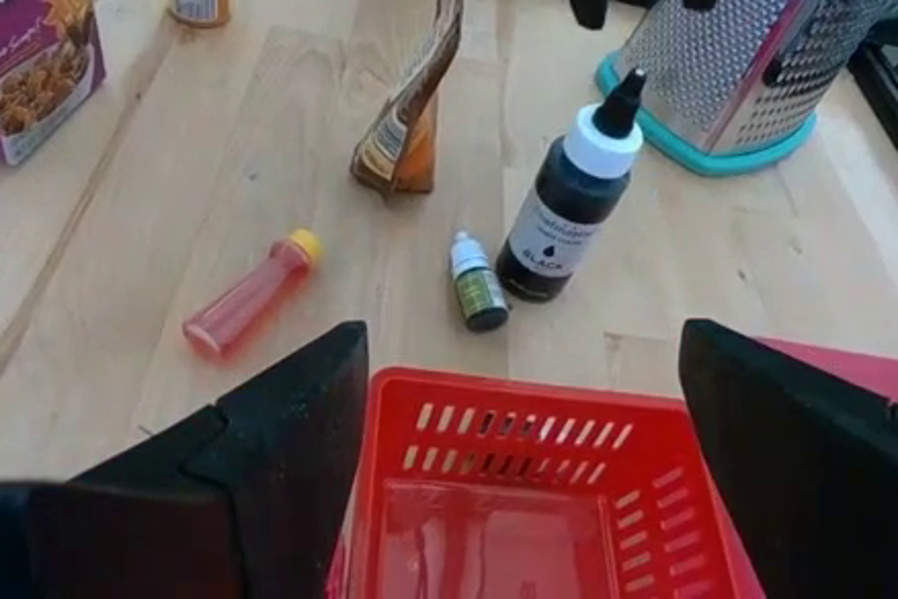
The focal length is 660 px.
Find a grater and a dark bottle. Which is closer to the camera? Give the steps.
Grater: at (745, 62), depth ≈ 36.3 cm
Dark bottle: at (581, 185), depth ≈ 25.7 cm
Comparison: 25.7 < 36.3
Closer: dark bottle
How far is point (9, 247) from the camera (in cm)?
26.4
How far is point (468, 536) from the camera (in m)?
0.234
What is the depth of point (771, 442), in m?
0.080
